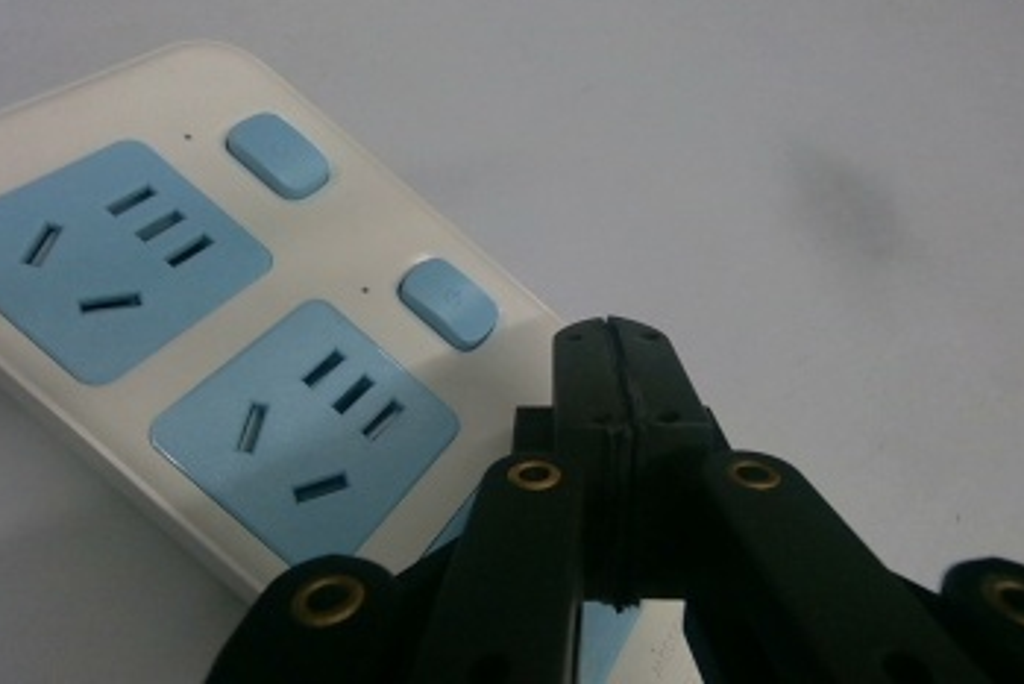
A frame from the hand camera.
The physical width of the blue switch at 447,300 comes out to 0.5 in.
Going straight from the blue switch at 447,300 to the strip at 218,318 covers 1.5 in.
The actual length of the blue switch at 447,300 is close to 0.7 in.
